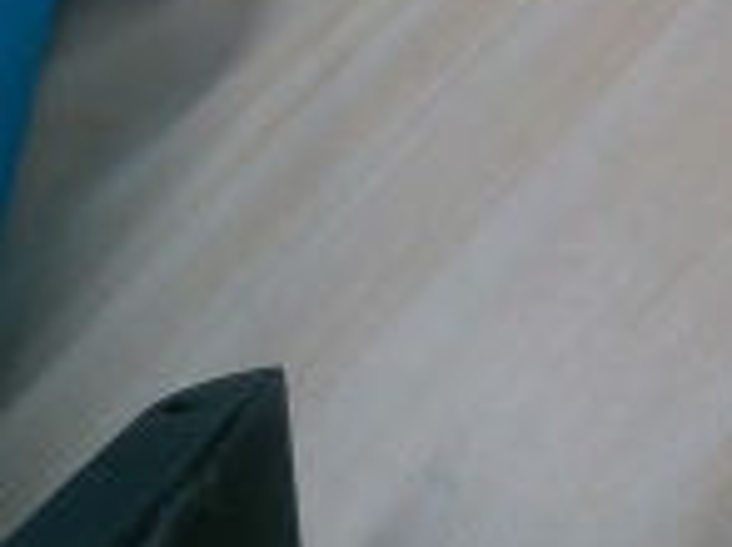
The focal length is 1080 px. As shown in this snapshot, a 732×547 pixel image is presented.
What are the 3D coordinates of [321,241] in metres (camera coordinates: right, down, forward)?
(-0.005, -0.004, 0.144)

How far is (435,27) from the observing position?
162 millimetres

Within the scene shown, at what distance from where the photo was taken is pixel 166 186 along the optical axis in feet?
0.494

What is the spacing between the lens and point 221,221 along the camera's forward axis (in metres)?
0.147

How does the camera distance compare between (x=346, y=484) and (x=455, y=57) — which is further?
(x=455, y=57)

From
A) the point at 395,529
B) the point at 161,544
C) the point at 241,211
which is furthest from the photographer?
the point at 241,211

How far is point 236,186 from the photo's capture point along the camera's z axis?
0.150 meters

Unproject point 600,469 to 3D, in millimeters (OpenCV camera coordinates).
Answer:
(28, 23, 124)

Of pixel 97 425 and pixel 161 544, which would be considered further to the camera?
pixel 97 425

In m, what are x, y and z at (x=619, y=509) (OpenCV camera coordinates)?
(0.029, 0.027, 0.121)

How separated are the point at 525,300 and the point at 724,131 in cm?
4.0

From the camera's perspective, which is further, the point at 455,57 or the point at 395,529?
the point at 455,57

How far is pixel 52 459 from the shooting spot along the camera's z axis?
13.2cm

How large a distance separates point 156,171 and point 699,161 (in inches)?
2.87

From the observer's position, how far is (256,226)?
0.480 ft

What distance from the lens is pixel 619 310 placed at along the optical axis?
13.5cm

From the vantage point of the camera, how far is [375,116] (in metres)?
0.154

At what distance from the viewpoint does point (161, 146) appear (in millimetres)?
154

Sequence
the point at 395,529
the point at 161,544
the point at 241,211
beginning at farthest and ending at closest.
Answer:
1. the point at 241,211
2. the point at 395,529
3. the point at 161,544

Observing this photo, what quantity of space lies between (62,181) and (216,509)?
0.081m

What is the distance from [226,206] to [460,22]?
4.5 cm

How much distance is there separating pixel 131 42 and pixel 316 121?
0.030 metres
